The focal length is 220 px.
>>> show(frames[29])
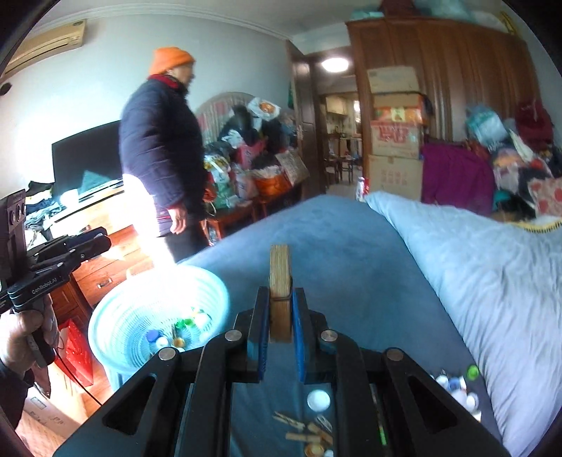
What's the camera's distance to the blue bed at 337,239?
87 centimetres.
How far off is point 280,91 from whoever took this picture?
222 centimetres.
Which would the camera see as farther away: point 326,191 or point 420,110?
Point 326,191.
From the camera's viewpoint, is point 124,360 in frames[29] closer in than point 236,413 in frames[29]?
Nope.
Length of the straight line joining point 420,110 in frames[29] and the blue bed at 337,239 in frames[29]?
127 centimetres.
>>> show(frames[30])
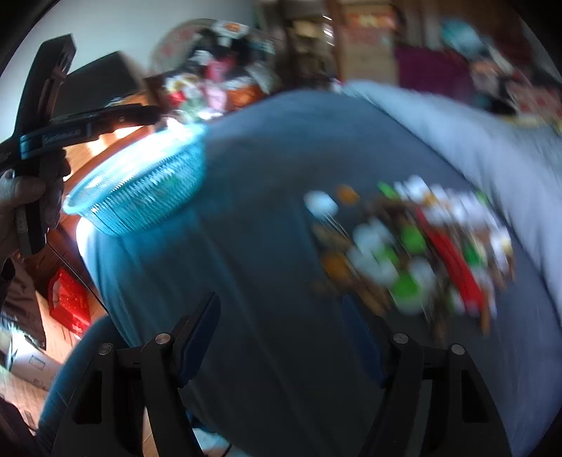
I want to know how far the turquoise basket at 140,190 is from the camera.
26 centimetres.
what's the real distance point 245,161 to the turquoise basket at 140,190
27 centimetres.
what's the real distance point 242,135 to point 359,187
45 centimetres.
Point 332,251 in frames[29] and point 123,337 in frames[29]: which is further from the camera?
Point 332,251 in frames[29].
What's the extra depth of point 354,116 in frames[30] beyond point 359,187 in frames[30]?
31 centimetres.
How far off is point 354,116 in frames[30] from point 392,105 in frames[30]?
16 centimetres.
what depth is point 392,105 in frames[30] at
61 centimetres.
